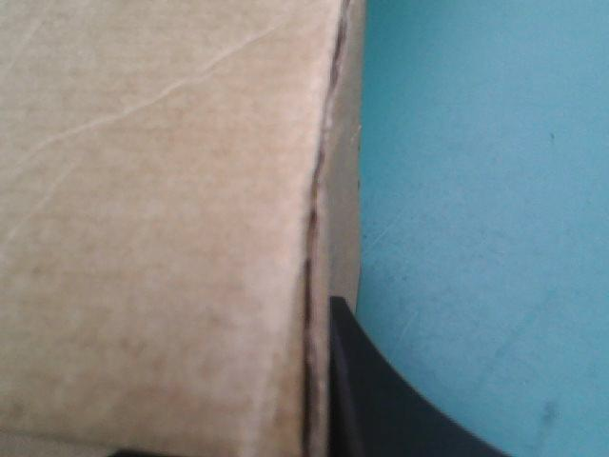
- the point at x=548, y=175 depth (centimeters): 25.4
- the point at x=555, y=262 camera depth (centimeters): 23.8
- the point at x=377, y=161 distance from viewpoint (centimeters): 27.5
